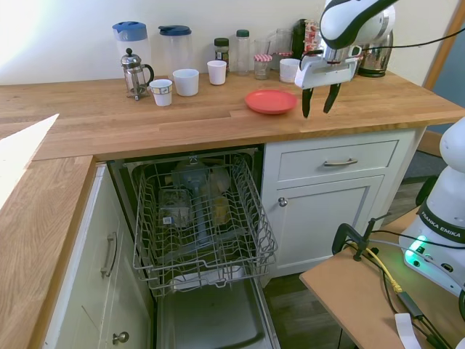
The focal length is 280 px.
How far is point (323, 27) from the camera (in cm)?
60.9
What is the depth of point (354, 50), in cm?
75.4
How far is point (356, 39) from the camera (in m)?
0.601
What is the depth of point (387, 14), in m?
0.607
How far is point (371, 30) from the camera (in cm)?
60.2
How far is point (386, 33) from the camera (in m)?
0.638
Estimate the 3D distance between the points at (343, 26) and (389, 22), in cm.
13.0
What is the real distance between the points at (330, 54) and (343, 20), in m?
0.158
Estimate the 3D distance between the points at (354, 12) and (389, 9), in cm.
11.9
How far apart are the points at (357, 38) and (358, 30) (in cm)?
2.4
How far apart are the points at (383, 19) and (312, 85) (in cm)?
21.9
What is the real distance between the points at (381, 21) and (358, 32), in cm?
7.4
